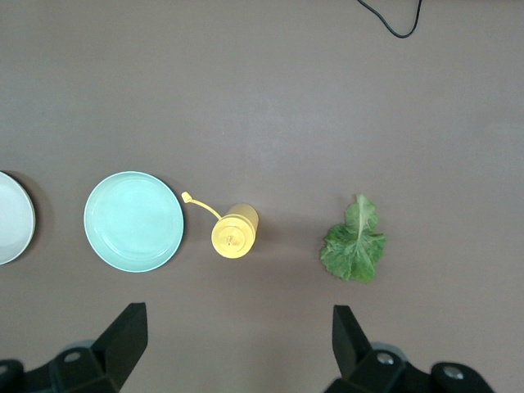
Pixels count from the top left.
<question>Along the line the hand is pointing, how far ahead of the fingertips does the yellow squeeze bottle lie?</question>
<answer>28.7 cm.</answer>
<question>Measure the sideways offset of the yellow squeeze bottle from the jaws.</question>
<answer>Left by 3.0 cm.</answer>
